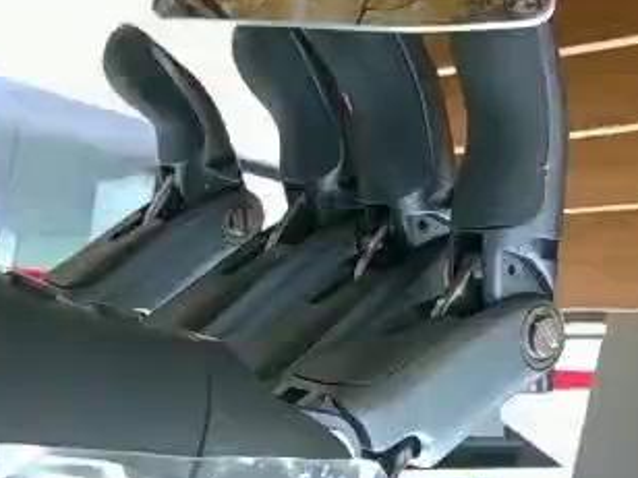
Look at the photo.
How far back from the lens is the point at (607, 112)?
~18.6 cm
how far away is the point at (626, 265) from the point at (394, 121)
~9.6 cm
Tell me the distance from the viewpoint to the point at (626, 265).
~22.6 cm
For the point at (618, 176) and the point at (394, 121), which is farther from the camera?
the point at (618, 176)
